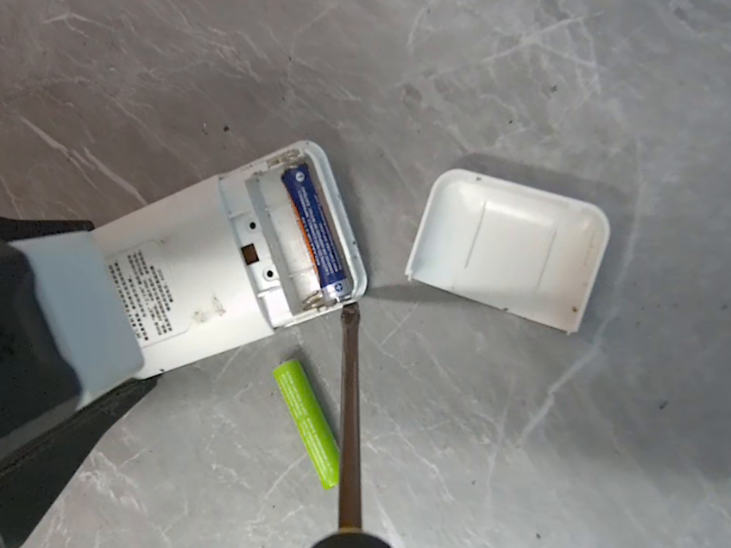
From the camera's perspective, is 'to the left of the green battery at x=292, y=375' a wrong description of where the battery lid is?
Answer:
Yes
To line the green battery at x=292, y=375 up vertically with the battery lid in the picture, must the green battery at x=292, y=375 slide to the right?
Answer:
Yes
